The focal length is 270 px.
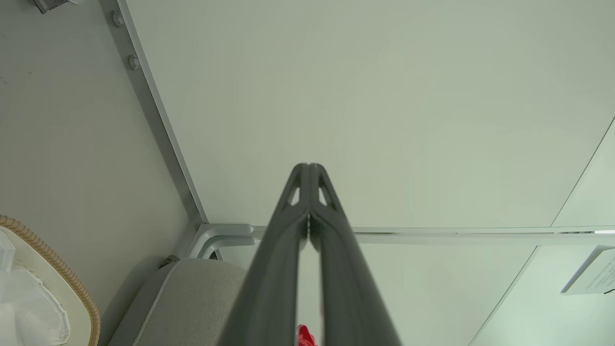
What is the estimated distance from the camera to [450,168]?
69.0cm

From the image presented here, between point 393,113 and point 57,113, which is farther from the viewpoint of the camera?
point 393,113

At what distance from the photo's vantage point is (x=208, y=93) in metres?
0.61

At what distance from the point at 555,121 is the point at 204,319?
2.823 feet

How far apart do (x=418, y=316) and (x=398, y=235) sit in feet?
1.71

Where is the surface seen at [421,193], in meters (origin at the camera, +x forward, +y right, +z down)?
(0.758, 0.323, 0.057)

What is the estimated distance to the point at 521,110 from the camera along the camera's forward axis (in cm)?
56.4

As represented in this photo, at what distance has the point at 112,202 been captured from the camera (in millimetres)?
554

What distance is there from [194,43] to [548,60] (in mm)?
717

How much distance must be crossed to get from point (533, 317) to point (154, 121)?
1.60 metres

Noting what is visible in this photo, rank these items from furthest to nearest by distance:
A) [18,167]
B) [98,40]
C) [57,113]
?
1. [98,40]
2. [57,113]
3. [18,167]

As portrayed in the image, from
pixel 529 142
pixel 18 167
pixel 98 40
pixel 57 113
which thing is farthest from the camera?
pixel 529 142

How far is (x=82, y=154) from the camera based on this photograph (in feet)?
1.57

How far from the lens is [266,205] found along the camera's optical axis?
2.724 feet

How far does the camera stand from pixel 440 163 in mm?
686

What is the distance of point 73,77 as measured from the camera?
45.4 cm

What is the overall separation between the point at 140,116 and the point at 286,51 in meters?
0.40

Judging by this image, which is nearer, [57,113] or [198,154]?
[57,113]

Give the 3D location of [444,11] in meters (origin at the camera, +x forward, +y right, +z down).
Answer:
(0.465, 0.252, -0.297)

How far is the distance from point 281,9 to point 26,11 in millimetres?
421

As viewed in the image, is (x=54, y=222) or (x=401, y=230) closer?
(x=54, y=222)

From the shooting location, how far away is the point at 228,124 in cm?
66.4

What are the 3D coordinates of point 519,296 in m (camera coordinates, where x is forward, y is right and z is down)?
(1.011, 0.803, 0.470)
